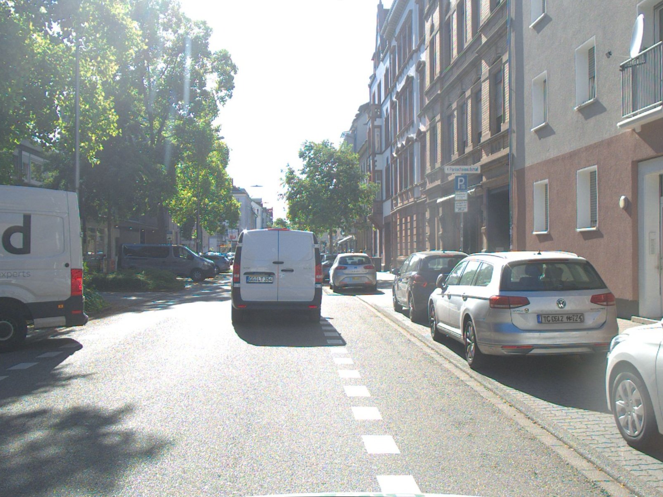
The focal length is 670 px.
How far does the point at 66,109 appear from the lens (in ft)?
66.0

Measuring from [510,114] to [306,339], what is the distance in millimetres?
12470

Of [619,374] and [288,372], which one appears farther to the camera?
[288,372]

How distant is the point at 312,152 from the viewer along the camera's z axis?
1635 inches

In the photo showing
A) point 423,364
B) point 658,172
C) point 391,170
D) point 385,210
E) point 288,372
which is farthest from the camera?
point 385,210

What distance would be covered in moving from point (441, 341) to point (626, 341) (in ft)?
18.9

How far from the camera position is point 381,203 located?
2040 inches

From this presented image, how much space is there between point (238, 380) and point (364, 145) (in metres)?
54.5

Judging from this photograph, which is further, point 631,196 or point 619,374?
point 631,196

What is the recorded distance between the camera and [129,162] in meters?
27.6

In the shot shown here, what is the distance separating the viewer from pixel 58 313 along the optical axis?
10.9 meters

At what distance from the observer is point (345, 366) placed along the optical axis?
8.71m

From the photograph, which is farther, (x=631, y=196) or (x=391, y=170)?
(x=391, y=170)

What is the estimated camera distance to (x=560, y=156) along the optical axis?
17.2 meters

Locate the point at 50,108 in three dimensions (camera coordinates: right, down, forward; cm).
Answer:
(-831, -394, 1985)

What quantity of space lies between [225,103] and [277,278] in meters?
32.2

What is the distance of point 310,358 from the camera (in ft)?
30.9

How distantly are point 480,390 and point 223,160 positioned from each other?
1537 inches

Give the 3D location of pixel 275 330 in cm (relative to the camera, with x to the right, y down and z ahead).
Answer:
(-105, 148, 1264)

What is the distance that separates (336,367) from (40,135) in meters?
15.0

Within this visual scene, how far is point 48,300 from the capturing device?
10903mm

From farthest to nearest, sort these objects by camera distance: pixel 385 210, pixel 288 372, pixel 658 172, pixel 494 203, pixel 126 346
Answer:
pixel 385 210
pixel 494 203
pixel 658 172
pixel 126 346
pixel 288 372

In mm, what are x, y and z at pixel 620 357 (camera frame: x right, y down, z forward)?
(2395, 863, 5539)
